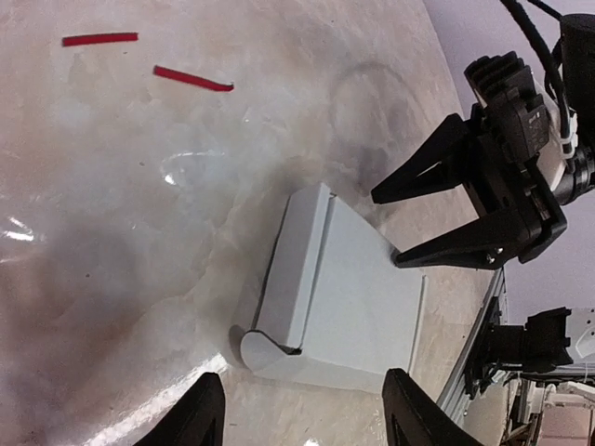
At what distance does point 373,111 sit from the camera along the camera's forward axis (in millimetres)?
254

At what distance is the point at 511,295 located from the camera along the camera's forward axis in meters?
0.60

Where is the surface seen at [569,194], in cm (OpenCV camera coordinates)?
(18.1, -2.0, 16.6)

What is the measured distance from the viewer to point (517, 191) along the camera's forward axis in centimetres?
15.5

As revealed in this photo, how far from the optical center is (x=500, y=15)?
41.9cm

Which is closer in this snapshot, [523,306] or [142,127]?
[142,127]

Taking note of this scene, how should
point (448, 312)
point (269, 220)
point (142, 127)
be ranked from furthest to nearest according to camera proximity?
point (448, 312)
point (269, 220)
point (142, 127)

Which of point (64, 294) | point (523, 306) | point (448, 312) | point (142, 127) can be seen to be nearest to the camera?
point (64, 294)

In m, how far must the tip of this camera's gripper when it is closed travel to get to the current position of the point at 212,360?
0.06

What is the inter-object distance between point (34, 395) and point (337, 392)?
17.1 cm

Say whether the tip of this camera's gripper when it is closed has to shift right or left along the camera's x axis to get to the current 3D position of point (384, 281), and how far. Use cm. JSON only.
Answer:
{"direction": "right", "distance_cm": 5.0}

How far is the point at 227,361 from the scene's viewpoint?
5.51 inches

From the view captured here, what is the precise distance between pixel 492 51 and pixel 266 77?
50.7 centimetres

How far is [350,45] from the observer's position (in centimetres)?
24.3

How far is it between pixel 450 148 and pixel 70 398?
0.24m

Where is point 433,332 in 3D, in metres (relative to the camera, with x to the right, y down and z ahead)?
(0.138, 0.111, 0.304)

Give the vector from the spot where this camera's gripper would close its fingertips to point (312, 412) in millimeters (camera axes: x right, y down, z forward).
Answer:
(7, 62, 80)

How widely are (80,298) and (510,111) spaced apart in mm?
178

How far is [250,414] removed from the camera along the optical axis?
0.474 feet

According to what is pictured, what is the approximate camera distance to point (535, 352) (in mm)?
358

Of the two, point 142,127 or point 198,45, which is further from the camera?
point 198,45

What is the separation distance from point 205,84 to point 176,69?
0.055 ft

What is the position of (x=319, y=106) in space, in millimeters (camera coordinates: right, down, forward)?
(14, -76, 204)

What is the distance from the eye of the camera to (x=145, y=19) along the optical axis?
0.12 meters

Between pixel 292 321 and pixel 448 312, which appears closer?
pixel 292 321

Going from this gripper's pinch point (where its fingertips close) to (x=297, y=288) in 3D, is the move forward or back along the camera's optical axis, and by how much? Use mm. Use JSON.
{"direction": "forward", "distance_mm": 48}
